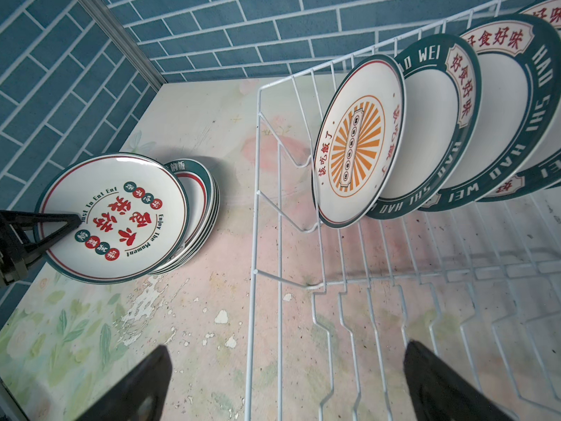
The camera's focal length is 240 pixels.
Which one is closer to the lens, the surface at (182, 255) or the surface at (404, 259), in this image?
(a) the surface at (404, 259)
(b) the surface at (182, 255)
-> a
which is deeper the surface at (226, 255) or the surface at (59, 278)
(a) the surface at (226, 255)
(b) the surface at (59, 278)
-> b
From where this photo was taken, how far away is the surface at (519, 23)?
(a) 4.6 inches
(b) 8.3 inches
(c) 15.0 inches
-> b
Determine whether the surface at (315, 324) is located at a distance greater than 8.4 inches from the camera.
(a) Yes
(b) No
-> a
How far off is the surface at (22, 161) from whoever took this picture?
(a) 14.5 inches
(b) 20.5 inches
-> b
